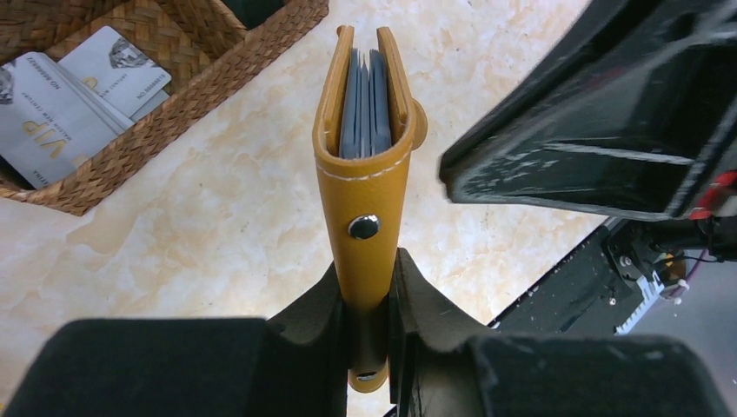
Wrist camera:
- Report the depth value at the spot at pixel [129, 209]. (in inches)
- 10.3 inches
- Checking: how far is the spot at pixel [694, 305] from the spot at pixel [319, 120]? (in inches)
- 26.1 inches
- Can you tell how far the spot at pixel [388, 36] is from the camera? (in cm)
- 11.1 centimeters
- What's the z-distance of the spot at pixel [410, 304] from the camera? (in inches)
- 3.7 inches
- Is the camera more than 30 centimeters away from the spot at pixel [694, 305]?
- Yes
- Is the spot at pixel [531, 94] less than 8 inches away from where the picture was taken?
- Yes
